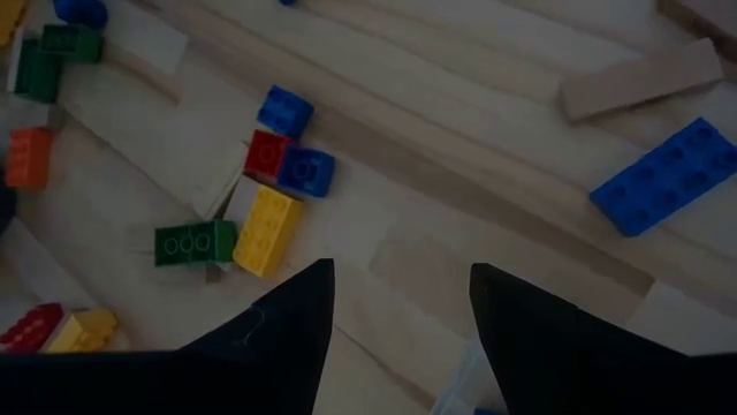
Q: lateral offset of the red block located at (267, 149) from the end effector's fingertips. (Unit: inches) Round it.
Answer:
4 inches to the left.
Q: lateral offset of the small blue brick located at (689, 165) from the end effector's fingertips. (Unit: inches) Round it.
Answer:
6 inches to the right.
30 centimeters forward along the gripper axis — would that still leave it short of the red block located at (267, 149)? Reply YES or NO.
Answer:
NO.
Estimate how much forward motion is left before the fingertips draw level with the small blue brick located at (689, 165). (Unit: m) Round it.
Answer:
0.09 meters.
